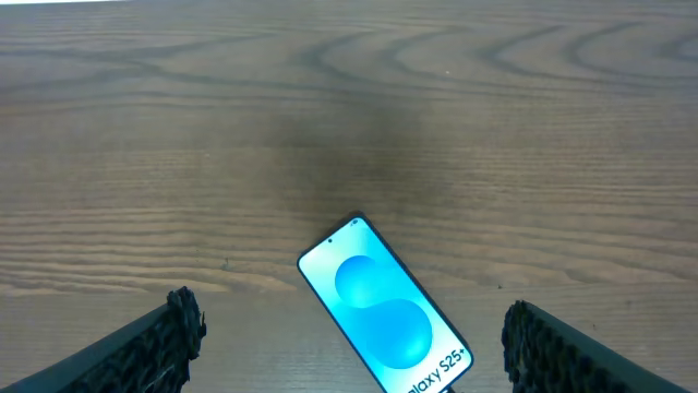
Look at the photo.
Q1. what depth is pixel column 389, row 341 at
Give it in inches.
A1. 11.4 inches.

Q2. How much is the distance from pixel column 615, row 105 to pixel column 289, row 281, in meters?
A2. 0.375 meters.

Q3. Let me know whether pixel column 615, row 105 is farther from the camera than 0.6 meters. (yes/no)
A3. No.

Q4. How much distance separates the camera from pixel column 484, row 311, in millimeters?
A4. 303 millimeters.

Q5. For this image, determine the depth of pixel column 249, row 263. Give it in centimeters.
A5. 32.3 centimeters.

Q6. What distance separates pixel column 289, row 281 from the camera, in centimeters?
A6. 31.7 centimeters.

